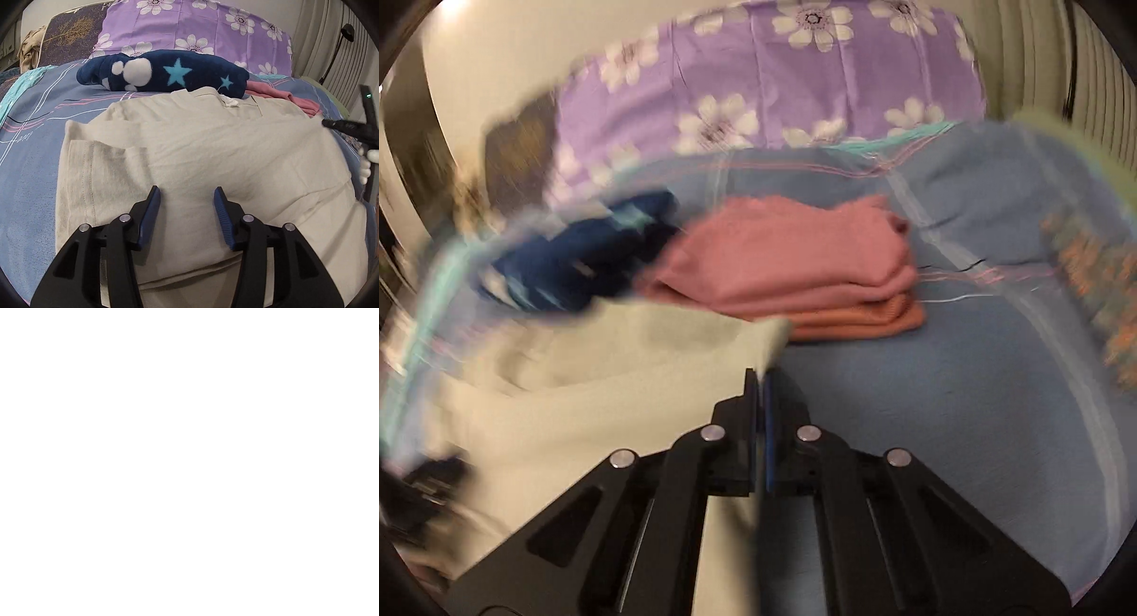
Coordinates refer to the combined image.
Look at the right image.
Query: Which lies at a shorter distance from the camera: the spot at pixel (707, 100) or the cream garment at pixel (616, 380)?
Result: the cream garment at pixel (616, 380)
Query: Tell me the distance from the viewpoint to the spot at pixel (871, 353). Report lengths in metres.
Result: 0.171 m
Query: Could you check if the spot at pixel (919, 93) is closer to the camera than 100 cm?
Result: yes
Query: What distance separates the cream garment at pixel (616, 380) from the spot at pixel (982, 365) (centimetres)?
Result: 23.4 cm
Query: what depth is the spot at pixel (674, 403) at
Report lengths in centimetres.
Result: 14.6 cm
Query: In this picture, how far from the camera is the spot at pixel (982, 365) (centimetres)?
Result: 14.0 cm
